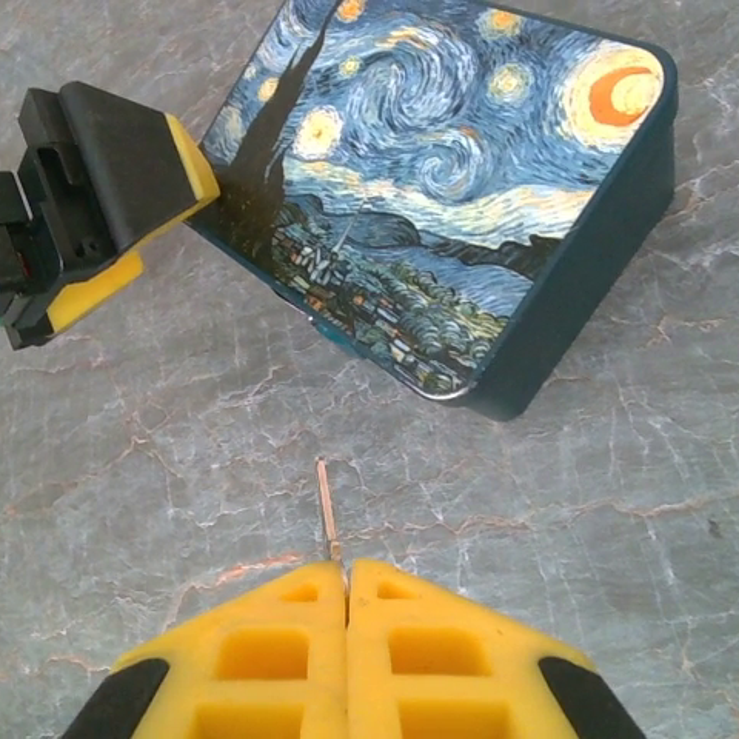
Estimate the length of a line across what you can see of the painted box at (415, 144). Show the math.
Physical size: about 18.2 cm
Edges: (257, 47), (620, 271)
Size in pixels = sqrt((620 - 257)^2 + (271 - 47)^2) = 427 px
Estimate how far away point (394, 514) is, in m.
0.27
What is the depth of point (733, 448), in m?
0.21
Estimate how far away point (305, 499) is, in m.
0.30
